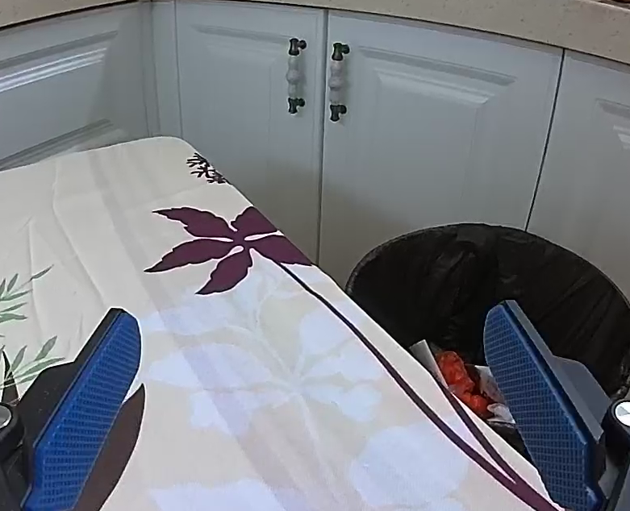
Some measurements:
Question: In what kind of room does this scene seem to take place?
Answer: A kitchen

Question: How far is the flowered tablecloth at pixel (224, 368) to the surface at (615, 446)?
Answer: 21.6 cm

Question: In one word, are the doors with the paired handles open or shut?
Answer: Shut

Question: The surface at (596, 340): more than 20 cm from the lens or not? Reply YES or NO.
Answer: YES

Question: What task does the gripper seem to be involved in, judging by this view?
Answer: It may be clearing or throwing away rubbish, though the gripper isn't holding anything.

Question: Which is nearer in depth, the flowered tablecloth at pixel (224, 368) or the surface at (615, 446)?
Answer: The surface at (615, 446)

